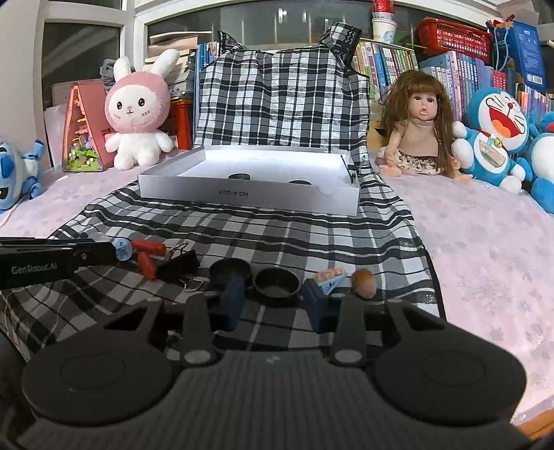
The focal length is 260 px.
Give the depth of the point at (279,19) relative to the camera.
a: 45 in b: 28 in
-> b
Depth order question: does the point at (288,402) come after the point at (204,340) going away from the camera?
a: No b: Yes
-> a
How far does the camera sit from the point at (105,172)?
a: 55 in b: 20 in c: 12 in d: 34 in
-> b
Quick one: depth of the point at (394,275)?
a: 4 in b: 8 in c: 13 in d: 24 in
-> b
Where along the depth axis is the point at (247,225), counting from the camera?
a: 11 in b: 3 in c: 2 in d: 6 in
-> a
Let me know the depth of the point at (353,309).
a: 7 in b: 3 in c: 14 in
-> b
